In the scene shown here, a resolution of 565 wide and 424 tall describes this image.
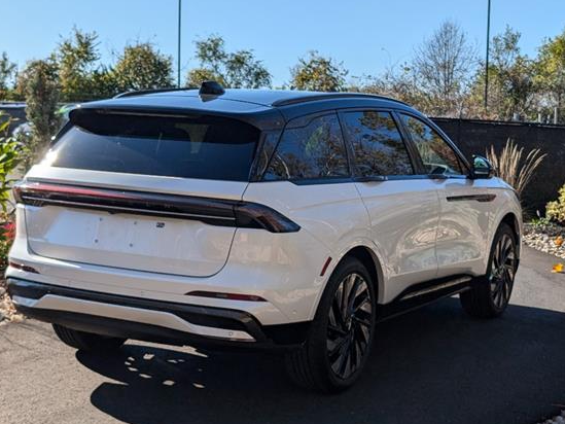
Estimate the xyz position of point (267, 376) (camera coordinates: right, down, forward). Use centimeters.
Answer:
(-10, 105, 505)

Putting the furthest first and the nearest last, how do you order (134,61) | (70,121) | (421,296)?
(134,61), (421,296), (70,121)

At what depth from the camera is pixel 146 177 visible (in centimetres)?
413

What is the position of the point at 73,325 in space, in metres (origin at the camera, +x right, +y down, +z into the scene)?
(-1.13, 0.62, 4.28)

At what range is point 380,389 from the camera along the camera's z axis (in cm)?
496

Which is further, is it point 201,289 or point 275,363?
point 275,363

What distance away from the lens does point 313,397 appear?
4.70 meters

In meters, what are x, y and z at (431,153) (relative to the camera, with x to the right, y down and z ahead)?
(1.15, -0.45, 6.16)

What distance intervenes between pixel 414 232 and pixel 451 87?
11130 mm

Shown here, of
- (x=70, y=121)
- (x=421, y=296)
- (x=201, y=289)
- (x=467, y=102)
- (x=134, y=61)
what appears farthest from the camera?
(x=467, y=102)

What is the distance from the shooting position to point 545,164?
1410 centimetres

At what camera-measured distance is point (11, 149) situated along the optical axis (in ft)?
31.4

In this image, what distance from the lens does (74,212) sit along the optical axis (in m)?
4.26

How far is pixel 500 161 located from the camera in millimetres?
14025

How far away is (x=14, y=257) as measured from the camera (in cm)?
448

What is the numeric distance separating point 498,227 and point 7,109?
14.8 meters

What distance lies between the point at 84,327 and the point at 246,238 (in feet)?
3.41

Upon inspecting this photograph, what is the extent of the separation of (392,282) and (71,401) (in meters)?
2.16

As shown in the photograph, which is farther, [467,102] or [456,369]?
[467,102]

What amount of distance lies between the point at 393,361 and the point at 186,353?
146 cm

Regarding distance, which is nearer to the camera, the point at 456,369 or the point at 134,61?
the point at 456,369

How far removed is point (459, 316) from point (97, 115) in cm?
397

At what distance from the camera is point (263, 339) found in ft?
13.3
